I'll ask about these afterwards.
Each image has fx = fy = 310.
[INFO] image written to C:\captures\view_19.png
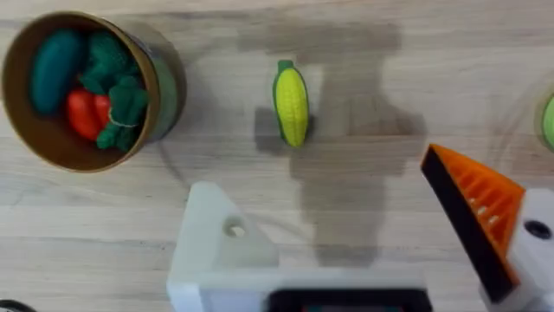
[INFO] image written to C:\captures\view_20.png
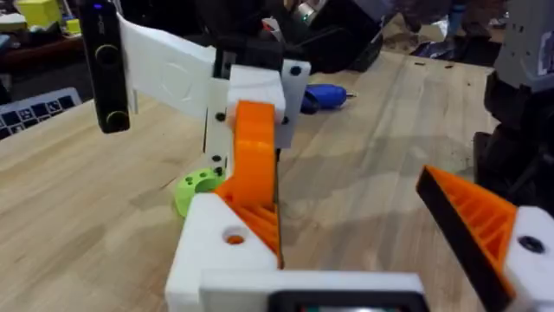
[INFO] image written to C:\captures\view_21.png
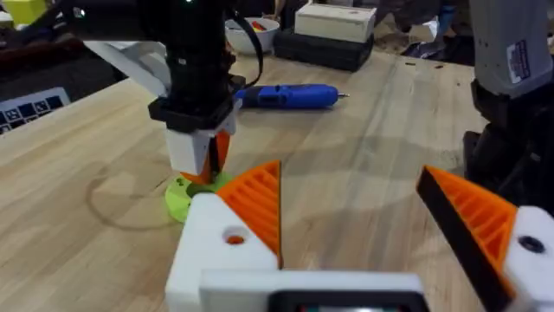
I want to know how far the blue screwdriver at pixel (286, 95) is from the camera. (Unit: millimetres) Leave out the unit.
589
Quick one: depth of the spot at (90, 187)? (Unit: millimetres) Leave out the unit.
422
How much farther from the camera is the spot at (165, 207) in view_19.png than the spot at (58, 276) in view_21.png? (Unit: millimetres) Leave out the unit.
80
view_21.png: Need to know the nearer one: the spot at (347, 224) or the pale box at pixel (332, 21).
spot at (347, 224)
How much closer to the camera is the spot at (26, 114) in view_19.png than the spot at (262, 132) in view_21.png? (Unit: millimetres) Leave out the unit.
241
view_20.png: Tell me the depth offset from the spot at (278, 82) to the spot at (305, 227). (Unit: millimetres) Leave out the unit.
173
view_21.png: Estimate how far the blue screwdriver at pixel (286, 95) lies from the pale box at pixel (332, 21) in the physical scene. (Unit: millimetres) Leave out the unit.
319
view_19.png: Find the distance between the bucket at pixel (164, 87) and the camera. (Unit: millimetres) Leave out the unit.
316
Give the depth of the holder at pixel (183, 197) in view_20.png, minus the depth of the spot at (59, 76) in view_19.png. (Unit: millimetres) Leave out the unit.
87
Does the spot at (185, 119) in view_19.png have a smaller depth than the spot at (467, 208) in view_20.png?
no
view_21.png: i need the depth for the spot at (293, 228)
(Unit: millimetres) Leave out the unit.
374
